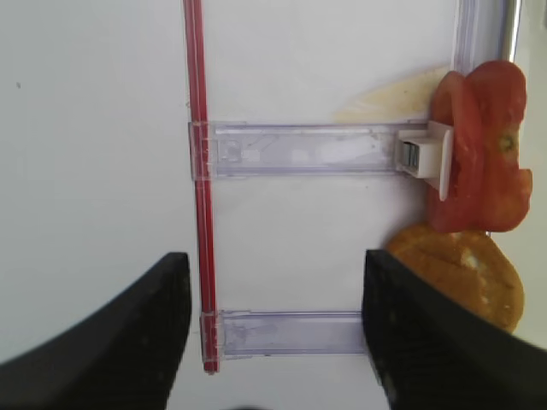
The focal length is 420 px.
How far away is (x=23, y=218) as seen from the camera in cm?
29.0

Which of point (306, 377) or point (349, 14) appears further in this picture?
point (306, 377)

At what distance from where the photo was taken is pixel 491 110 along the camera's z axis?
0.217 meters

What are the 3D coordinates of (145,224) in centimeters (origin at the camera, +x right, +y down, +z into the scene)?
(-8.9, 2.7, 29.1)

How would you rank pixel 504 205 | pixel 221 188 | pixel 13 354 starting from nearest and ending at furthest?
pixel 504 205 < pixel 221 188 < pixel 13 354

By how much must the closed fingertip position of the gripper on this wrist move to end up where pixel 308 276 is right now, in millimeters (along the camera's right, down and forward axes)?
(24, 38, 180)

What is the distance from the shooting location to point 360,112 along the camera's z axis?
27.0 centimetres

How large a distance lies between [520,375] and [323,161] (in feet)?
0.734

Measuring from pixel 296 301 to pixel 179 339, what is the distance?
0.207 metres

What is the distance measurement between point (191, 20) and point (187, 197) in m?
0.113

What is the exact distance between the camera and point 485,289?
0.818 ft

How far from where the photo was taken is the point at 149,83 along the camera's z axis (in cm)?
26.6

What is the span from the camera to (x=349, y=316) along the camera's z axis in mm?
309

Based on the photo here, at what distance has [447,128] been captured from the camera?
8.96 inches

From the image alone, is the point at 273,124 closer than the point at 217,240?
Yes

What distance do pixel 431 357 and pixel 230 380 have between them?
0.935 ft

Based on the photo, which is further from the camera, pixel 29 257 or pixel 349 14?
pixel 29 257

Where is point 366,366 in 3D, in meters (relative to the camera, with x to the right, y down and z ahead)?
(0.070, 0.138, 0.321)

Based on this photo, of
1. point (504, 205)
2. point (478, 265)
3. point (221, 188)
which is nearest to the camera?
point (504, 205)

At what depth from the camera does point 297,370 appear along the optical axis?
322mm

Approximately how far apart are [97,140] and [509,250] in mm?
290

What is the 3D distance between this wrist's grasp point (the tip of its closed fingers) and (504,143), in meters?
0.159

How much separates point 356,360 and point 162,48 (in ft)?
0.856

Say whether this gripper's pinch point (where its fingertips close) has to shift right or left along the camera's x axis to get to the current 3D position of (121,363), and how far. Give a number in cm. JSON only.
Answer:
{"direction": "left", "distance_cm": 2.7}

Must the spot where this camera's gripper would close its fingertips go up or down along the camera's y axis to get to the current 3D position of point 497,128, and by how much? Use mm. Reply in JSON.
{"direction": "up", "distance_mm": 57}

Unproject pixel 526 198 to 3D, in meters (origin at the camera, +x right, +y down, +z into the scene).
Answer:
(0.128, 0.007, 0.215)

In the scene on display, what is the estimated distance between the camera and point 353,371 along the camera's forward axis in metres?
0.322
